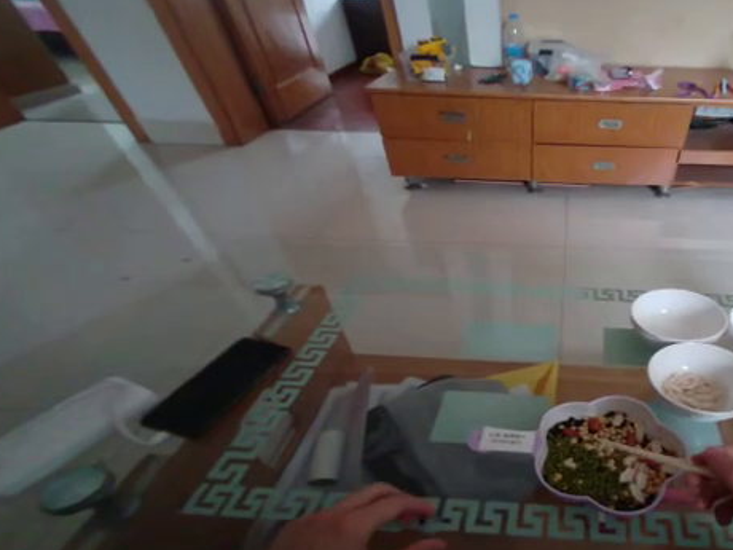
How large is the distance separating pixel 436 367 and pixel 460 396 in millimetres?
474

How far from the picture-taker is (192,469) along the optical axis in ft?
2.268

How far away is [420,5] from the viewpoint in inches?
70.56

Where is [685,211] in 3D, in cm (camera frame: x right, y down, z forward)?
(120.1, -33.7, 165.4)

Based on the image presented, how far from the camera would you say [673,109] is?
142.6 centimetres

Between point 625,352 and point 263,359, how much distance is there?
1.474 ft

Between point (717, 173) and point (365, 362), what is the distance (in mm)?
1539

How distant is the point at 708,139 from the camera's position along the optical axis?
1.445 meters

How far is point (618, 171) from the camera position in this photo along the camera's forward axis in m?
1.637

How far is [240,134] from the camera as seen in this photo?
113.64 inches

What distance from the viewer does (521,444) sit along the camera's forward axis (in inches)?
17.60

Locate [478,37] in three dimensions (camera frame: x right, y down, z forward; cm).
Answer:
(39.5, -113.0, 177.1)

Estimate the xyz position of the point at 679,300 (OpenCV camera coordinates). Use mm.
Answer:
(384, 43, 538)

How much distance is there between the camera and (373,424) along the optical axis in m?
0.808

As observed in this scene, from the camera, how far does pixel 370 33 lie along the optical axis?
4.106 meters
